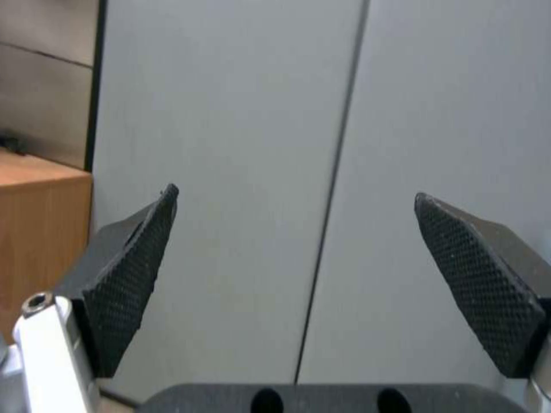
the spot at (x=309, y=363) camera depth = 58.4 centimetres
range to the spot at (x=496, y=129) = 49.2 centimetres
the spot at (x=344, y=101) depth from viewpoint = 53.0 centimetres
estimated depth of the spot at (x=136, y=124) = 61.6 centimetres
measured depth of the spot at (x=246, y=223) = 58.4 centimetres
